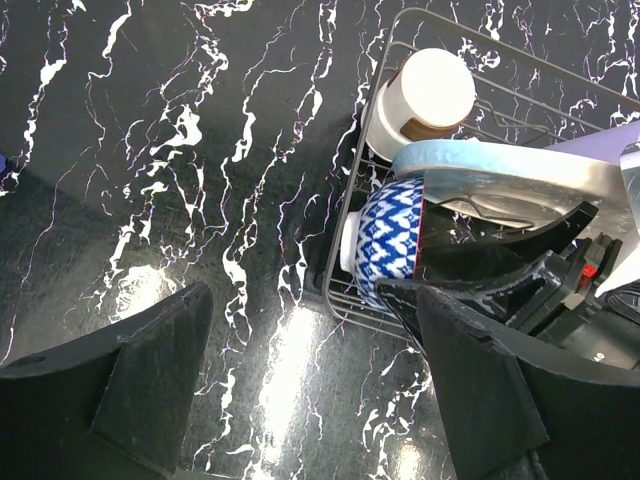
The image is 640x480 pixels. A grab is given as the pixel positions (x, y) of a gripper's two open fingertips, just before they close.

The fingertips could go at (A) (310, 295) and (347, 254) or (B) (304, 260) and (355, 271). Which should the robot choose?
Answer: B

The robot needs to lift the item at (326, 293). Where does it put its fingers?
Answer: [[301, 272], [356, 276]]

